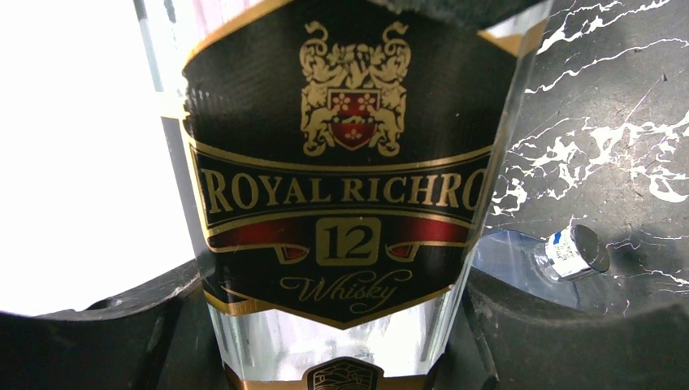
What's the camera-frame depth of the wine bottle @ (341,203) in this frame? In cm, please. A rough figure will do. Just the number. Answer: 6
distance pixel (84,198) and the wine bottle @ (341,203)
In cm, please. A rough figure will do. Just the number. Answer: 62
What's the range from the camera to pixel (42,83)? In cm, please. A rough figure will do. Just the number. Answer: 51
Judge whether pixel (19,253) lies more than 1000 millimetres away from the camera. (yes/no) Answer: no
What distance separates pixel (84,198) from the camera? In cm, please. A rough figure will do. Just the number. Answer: 54
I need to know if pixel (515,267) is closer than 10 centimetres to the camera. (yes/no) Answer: no
